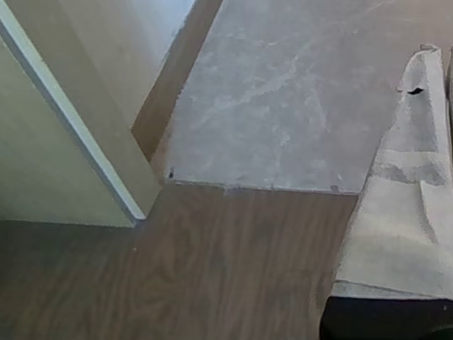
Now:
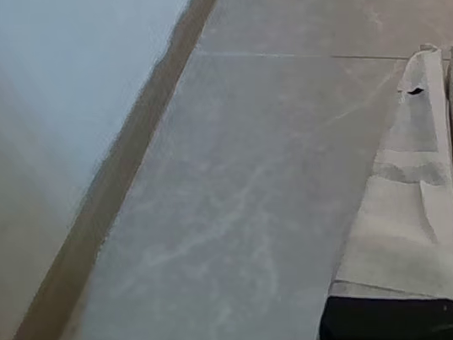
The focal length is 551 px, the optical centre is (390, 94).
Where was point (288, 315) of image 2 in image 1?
[336, 140]
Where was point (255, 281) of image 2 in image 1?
[307, 119]
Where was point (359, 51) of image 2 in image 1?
out of view
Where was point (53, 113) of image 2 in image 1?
out of view
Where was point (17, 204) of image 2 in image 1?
[130, 35]
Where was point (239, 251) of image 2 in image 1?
[293, 100]
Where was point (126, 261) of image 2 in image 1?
[201, 105]
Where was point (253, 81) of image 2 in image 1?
out of view
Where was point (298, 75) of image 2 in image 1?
out of view
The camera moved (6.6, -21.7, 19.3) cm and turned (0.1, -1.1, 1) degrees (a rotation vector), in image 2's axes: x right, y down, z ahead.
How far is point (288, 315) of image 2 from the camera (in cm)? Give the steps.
In image 1: (336, 140)
Lens distortion: small
With the camera's turn undone = (336, 140) rotated by (-0.1, 1.1, -1) degrees = (347, 142)
Shift in y = 142 - 315 = -173 px
Pixels from centre = 142 - 94 = 48 px
Depth = (focal length * move down - pixels from centre * move ahead) / shift = (551 * (-21.7) - 48 * 19.3) / (-173) = (-11956.7 - 926.4) / (-173) = -12883.1 / (-173) = 74.5 cm
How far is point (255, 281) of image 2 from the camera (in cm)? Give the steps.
In image 1: (307, 119)
Lens distortion: small
With the camera's turn undone = (307, 119) rotated by (-0.1, 1.1, -1) degrees = (318, 121)
Shift in y = 121 - 281 = -160 px
Pixels from centre = 121 - 94 = 27 px
Depth = (focal length * move down - pixels from centre * move ahead) / shift = (551 * (-21.7) - 27 * 19.3) / (-160) = (-11956.7 - 521.1) / (-160) = -12477.8 / (-160) = 78.0 cm
